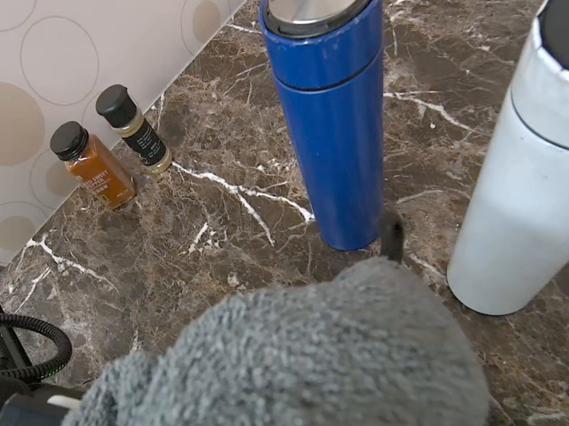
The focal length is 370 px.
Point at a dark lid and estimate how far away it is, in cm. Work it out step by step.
Pixel: (116, 105)
Opposite edges: (102, 91), (131, 120)
Size in the image = sqrt((131 - 102)^2 + (120 - 91)^2) = 41 px
Actual size ≈ 4.4 cm
Distance = focal length * actual size / size in the image = 370 * 4.4 / 41 = 39.7 cm
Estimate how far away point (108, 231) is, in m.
0.49
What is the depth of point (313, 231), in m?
0.39
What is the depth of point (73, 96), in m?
0.53
